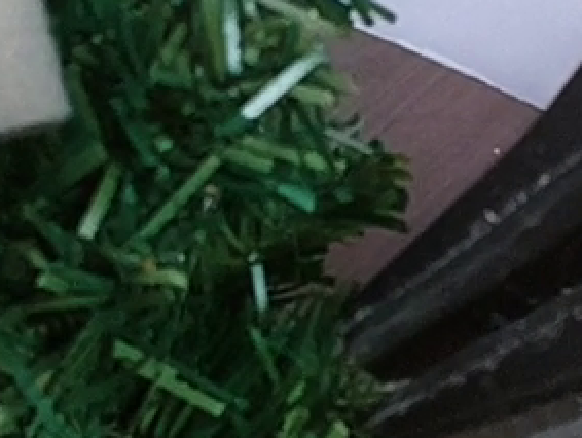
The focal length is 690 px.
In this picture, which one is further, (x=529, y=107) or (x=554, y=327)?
(x=529, y=107)

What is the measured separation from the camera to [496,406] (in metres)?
0.07

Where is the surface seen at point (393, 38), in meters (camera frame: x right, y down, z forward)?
(0.114, -0.198, 0.737)

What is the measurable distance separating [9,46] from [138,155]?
2.3 centimetres

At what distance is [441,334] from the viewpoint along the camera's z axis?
81mm

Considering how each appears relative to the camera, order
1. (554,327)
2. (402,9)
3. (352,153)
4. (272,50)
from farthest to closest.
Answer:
(402,9)
(352,153)
(272,50)
(554,327)

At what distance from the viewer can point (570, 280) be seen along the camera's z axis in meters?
0.09

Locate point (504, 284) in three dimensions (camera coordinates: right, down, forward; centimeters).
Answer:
(2.5, 0.8, 7.9)

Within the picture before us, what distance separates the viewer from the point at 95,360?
0.07 metres

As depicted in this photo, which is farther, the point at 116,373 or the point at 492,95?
the point at 492,95

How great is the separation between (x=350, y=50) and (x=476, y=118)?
0.473ft

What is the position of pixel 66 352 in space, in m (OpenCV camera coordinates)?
(-0.025, 0.015, 0.072)

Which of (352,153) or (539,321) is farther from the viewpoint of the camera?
(352,153)

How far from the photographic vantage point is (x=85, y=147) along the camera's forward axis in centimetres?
7.9

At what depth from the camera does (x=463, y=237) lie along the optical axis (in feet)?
0.24

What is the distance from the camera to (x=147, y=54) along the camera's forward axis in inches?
3.22

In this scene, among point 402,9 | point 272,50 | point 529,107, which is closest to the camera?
point 272,50

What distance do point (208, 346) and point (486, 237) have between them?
4.0 cm

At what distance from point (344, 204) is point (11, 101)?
7.2cm

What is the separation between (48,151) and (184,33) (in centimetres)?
2.2

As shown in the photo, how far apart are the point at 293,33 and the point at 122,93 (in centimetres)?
2.2

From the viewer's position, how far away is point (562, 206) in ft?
0.23

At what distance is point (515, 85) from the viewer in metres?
0.68
